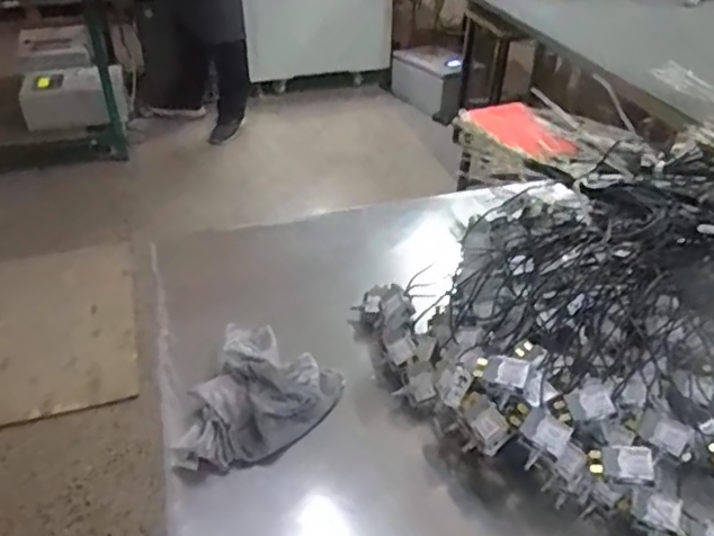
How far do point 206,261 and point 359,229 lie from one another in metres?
0.267

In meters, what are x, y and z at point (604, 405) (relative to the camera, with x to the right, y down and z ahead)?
(0.247, 0.138, 0.628)

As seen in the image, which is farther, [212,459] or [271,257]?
[271,257]

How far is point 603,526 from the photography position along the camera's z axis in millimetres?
641

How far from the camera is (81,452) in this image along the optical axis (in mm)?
1530

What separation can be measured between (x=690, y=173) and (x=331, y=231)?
0.564 m

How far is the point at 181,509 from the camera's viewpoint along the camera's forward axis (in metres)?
0.632

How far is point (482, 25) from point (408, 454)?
2.358m

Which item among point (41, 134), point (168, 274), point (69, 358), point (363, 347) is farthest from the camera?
point (41, 134)

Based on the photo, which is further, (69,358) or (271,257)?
(69,358)

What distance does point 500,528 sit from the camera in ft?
2.199

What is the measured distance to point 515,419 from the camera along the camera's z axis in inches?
24.28

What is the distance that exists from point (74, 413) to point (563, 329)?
133.1 centimetres

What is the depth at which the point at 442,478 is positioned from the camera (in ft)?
2.328

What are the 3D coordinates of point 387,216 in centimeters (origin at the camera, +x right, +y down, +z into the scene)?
(5.3, -8.8, 107.8)

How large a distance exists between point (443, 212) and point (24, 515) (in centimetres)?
113.4

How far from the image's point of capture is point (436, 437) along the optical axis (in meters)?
0.728

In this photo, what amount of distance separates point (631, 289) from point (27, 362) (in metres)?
1.589

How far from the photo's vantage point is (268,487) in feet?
2.143

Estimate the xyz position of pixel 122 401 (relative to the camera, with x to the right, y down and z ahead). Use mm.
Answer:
(-625, 355, 1676)

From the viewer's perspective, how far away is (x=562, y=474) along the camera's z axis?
1.982ft

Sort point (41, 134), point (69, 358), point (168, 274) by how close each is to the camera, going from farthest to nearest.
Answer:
point (41, 134) > point (69, 358) > point (168, 274)

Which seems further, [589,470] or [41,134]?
[41,134]
